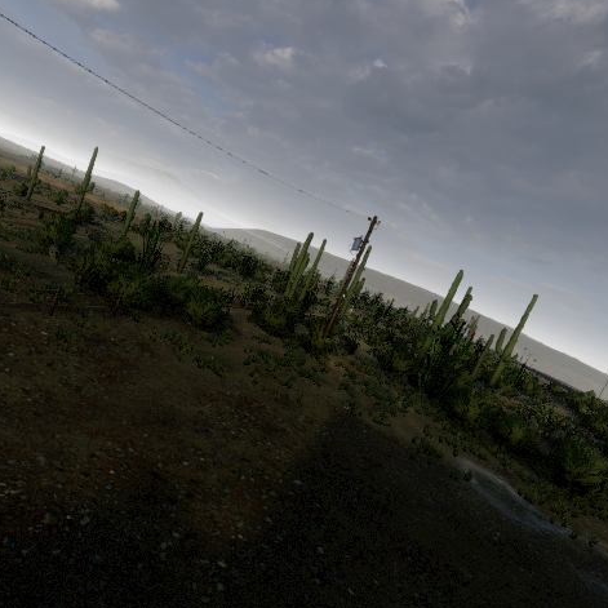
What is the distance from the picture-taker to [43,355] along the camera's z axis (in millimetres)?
9334

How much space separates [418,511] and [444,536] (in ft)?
2.44

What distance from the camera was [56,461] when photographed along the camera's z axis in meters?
6.00

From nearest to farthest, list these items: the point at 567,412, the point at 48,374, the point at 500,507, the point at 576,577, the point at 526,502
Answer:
the point at 48,374 < the point at 576,577 < the point at 500,507 < the point at 526,502 < the point at 567,412

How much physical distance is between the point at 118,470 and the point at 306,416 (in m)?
7.61

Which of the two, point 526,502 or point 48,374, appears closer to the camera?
point 48,374

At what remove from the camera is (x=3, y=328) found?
380 inches

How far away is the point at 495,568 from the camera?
9.13 meters

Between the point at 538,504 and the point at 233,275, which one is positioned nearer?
the point at 538,504

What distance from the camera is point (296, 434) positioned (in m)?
11.5

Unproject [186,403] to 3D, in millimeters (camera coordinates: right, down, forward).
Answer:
(-3021, 2543, 10288)

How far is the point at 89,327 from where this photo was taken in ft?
40.3

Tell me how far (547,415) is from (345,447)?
2726cm

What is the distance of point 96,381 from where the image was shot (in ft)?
30.3

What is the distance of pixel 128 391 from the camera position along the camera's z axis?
31.3ft

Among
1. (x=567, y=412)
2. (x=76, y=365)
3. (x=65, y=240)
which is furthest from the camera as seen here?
(x=567, y=412)

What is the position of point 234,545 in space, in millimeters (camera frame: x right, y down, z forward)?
(-1047, 3567, 6026)

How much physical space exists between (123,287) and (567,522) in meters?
16.4

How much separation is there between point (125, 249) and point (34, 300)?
15968mm

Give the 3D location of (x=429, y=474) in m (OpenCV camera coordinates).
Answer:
(3.76, 5.21, 13.07)

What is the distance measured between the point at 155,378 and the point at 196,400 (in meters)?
1.32

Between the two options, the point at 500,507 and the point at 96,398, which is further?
the point at 500,507

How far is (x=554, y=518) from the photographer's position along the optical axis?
533 inches
